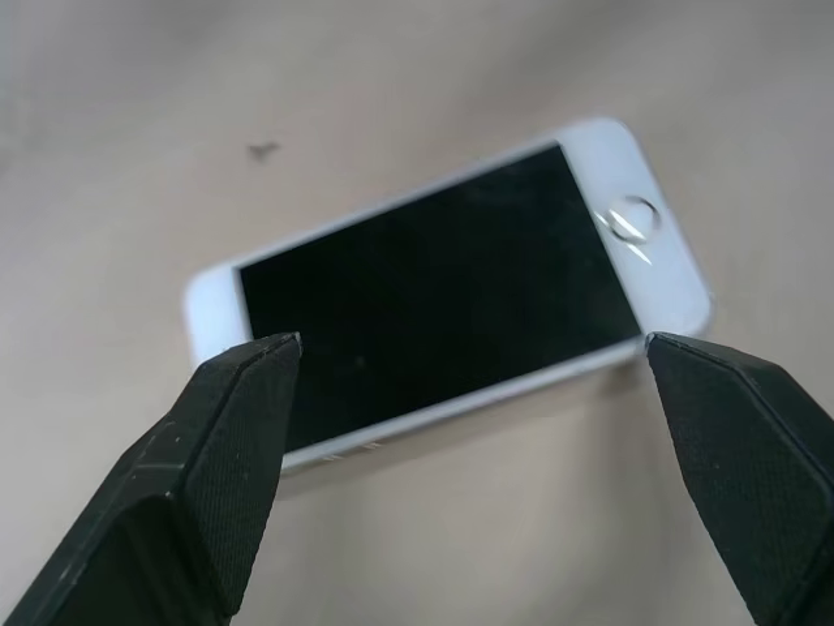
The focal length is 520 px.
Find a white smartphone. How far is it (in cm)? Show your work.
Location: (519, 274)
Opposite edges: (403, 197), (480, 405)
Size in the image = sqrt((480 - 403)^2 + (405 - 197)^2) = 222 px
Physical size ≈ 5.2 cm
Depth = focal length * physical size / size in the image = 520 * 5.2 / 222 = 12.2 cm
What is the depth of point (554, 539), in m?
0.10
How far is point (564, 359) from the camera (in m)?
0.11
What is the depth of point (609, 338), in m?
0.10
